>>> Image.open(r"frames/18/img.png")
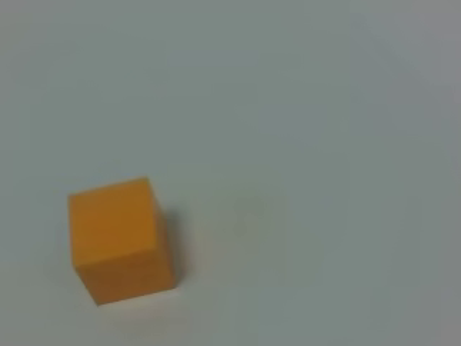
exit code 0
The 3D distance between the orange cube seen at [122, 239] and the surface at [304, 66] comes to 168 millimeters.
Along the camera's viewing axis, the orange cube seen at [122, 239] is 379 millimeters out.
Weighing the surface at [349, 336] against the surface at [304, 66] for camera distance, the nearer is the surface at [349, 336].
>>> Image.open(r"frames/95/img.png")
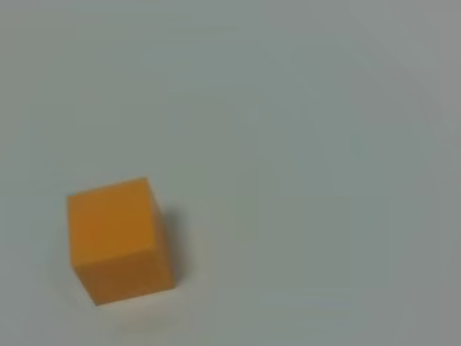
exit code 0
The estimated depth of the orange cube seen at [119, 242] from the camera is 378 millimeters.
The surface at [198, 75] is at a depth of 496 millimeters.
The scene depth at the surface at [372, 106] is 462 millimeters.
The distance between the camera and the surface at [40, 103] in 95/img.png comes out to 500 millimeters.
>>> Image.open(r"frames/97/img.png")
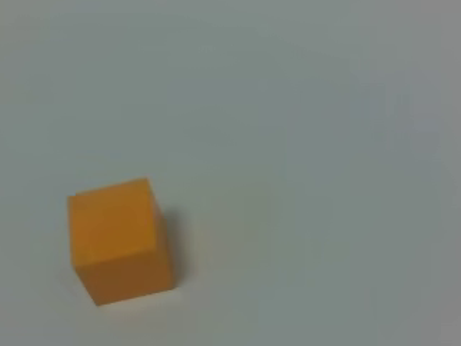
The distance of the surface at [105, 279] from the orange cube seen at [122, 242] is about 22 millimeters.
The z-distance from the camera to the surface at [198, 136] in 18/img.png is 466 millimeters.
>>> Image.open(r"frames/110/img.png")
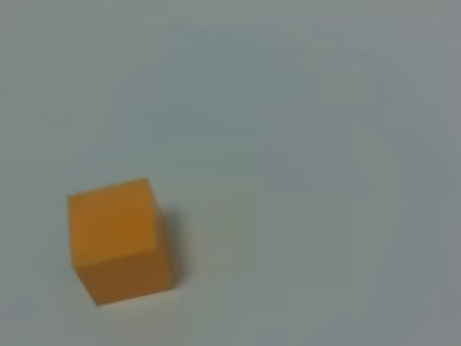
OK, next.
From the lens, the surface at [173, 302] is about 401 millimeters away.
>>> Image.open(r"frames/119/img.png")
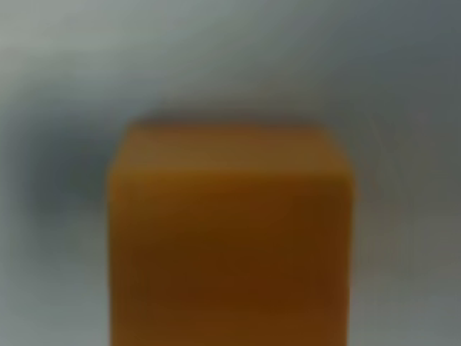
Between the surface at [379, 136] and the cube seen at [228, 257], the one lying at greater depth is the surface at [379, 136].
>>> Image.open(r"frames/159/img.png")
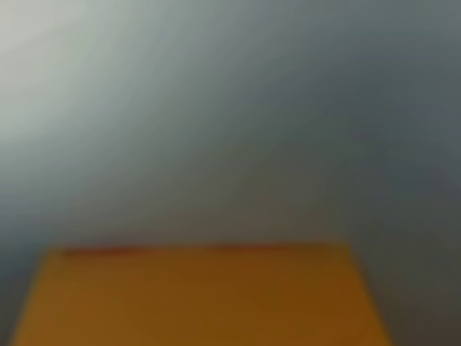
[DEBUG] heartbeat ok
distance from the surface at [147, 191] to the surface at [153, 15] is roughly 22 millimeters
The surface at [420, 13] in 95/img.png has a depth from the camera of 503 millimeters.
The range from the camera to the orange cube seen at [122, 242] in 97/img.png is 378 millimeters.
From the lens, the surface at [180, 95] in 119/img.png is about 168 millimeters away.
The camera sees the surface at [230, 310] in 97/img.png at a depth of 394 millimeters.
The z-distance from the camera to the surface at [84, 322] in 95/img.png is 400 millimeters.
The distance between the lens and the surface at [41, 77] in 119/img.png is 168 millimeters.
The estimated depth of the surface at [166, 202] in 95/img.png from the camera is 439 millimeters.
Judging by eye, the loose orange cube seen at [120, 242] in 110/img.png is 378 millimeters from the camera.
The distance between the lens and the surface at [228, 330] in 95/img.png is 388 millimeters.
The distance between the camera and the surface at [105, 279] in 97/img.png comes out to 387 millimeters.
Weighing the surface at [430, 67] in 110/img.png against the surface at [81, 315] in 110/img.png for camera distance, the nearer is the surface at [81, 315] in 110/img.png.
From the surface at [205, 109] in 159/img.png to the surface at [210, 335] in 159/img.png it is 27 millimeters.
